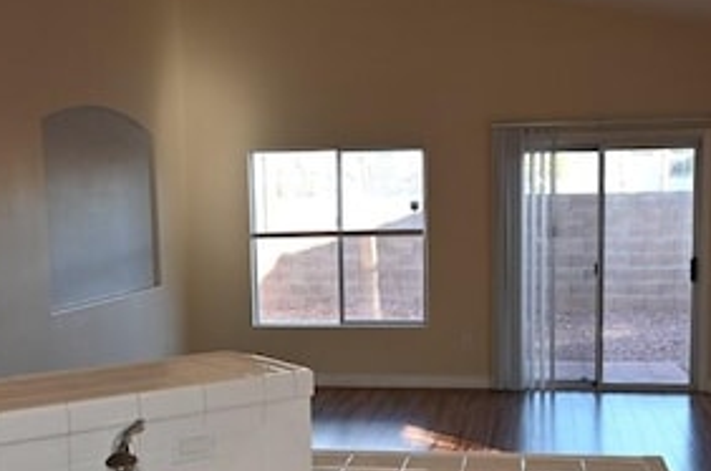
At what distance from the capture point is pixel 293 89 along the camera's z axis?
826cm

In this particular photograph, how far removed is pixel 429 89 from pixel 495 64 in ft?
1.79

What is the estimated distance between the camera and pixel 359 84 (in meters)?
8.18

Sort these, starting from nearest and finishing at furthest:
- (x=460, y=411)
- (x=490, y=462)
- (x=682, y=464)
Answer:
(x=490, y=462)
(x=682, y=464)
(x=460, y=411)

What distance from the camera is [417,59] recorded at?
808cm

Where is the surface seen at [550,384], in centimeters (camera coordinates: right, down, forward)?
(156, 119, 790)

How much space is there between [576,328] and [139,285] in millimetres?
3407

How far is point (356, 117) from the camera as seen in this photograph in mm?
8198

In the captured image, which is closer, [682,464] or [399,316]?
[682,464]

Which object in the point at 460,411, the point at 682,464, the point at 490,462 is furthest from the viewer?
the point at 460,411

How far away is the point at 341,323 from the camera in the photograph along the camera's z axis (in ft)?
27.4

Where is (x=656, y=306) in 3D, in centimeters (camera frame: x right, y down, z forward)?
(237, 56, 786)

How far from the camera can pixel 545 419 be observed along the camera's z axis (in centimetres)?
689

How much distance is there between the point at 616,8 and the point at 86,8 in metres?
3.84

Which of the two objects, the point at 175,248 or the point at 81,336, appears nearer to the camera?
the point at 81,336

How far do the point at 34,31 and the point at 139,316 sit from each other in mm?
2325

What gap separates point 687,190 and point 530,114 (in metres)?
1.34

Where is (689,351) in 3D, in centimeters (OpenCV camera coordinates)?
(264, 92, 786)

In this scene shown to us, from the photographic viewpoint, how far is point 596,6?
25.3ft

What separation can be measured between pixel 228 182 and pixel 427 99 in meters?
1.78

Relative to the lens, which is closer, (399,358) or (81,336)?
(81,336)

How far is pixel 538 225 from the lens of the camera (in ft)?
25.8

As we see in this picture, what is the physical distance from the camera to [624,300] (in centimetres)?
786
